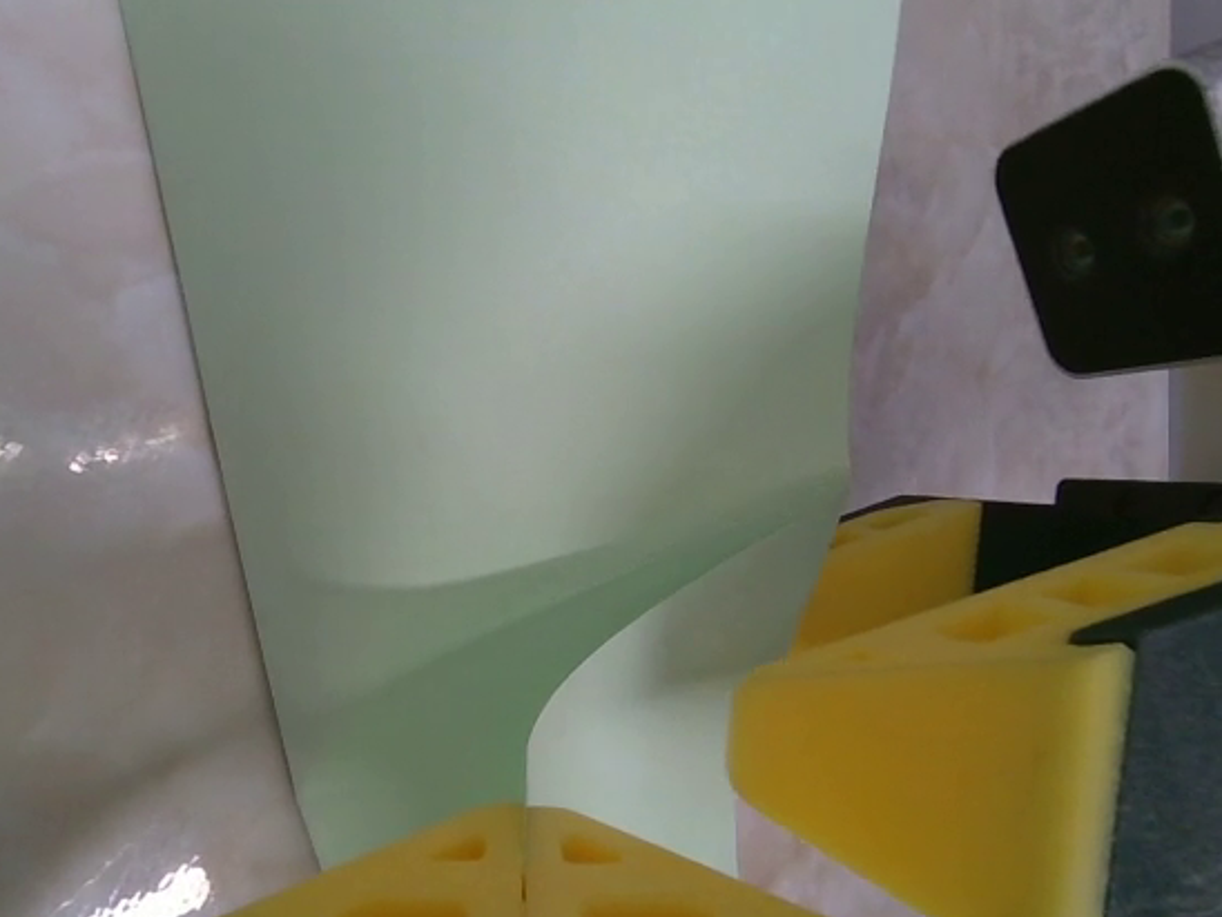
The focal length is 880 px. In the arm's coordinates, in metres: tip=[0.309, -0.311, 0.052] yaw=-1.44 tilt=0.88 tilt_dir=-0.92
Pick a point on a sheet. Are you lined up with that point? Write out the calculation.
Sheet: pixel (534, 322)
Going straight down, the gripper lands at: (361, 781)
Gap right in the picture ≈ 0.018 m
Gap up in the picture ≈ 0.059 m
Picture right, in the arm's axes = (cos(yaw), sin(yaw)) = (cos(-1.44), sin(-1.44)) = (0.130, -0.991)
Picture up, in the arm's axes = (-sin(yaw), cos(yaw)) = (0.991, 0.130)
Move = gap right × picture right + gap up × picture up = 0.018 × (0.130, -0.991) + 0.059 × (0.991, 0.130) = (0.061, -0.010) m
New position = tip + move = (0.309, -0.311) + (0.061, -0.010) = (0.370, -0.321) m
Length of the move = √(0.061² + (-0.010)²) = 0.062 m
Lined up (within 0.02 m)? 0.062 ≥ 0.02, so no
